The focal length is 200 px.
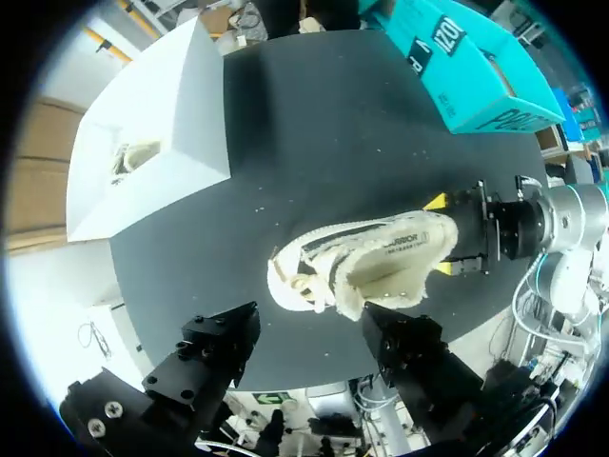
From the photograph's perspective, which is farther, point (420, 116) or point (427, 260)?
point (420, 116)

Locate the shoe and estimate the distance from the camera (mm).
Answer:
[362, 267], 256 mm

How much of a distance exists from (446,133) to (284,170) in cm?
28.6

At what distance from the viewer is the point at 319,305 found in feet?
0.72

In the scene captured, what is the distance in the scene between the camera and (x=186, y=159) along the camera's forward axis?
0.549ft

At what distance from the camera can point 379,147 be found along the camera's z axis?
0.876 ft

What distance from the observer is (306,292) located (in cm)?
22.1

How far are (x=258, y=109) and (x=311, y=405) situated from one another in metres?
1.19

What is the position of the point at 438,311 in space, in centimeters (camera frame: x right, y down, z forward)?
(21.4, 13.0, 27.9)

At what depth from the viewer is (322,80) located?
0.26 meters

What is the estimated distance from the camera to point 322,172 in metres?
0.27

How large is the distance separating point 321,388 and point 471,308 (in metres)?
0.88

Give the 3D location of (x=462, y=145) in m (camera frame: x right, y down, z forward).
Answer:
(0.268, -0.163, 0.259)

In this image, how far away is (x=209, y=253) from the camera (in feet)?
0.94

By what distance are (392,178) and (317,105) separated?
0.16 m

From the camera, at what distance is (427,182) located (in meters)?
0.27

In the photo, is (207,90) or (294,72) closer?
(207,90)
